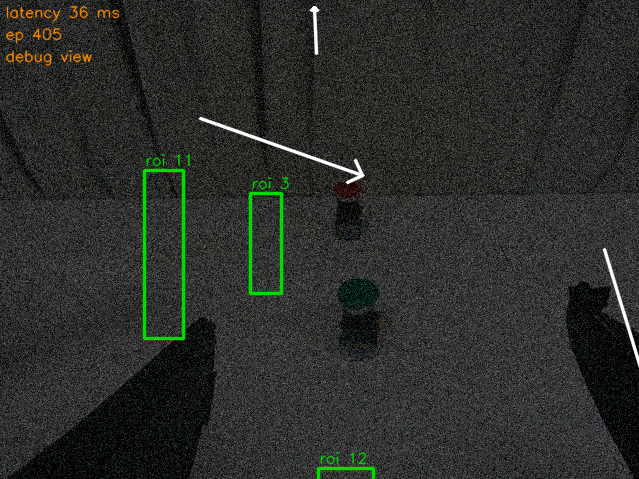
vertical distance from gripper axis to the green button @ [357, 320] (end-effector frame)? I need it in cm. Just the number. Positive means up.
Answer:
-20.8
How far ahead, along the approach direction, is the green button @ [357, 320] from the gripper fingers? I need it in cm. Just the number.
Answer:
22.4
